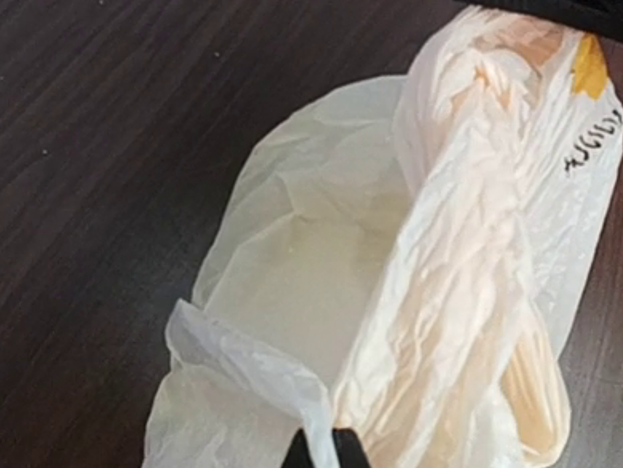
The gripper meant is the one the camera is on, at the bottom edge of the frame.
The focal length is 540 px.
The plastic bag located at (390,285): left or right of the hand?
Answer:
right
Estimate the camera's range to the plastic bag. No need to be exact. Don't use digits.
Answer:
five inches
